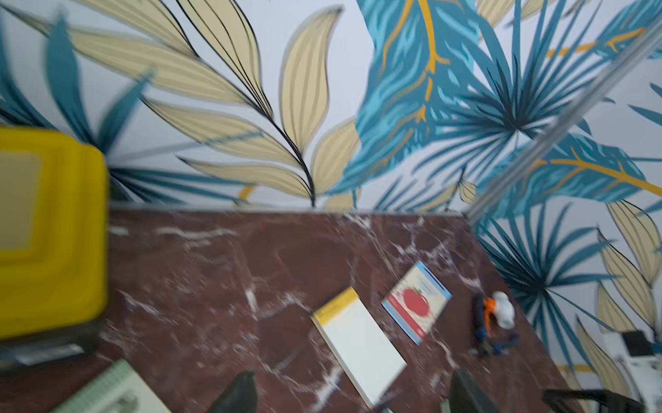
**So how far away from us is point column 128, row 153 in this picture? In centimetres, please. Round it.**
Depth: 43 cm.

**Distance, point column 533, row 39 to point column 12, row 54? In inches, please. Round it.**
About 28 in.

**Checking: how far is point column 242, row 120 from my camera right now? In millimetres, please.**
Estimated at 451 mm.

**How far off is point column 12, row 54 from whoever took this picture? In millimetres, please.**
Point column 12, row 54 sits about 320 mm away.

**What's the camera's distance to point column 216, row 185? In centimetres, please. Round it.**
The depth is 52 cm.

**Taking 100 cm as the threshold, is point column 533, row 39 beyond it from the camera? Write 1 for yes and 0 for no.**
0

